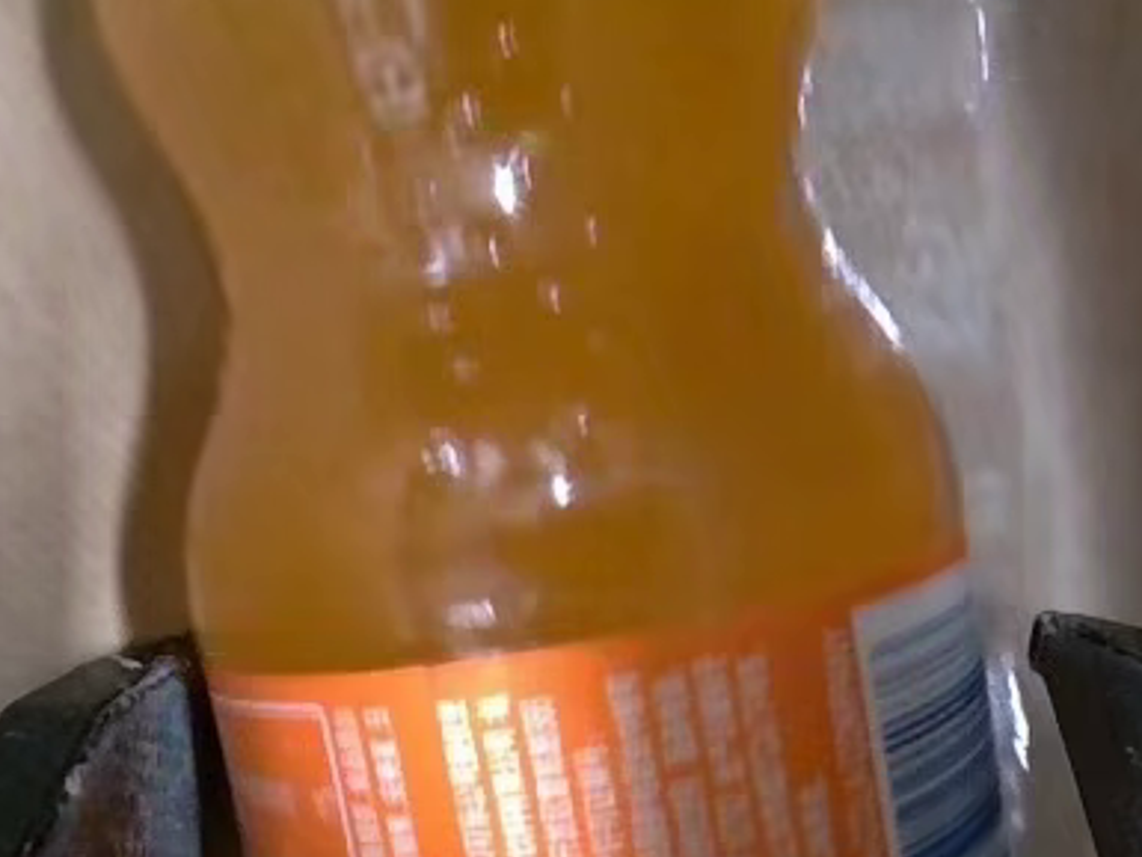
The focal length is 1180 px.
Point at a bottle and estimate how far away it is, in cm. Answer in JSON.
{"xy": [585, 624], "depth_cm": 6.9}
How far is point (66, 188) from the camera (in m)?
0.090
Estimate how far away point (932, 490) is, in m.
0.080
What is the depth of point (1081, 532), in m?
0.111
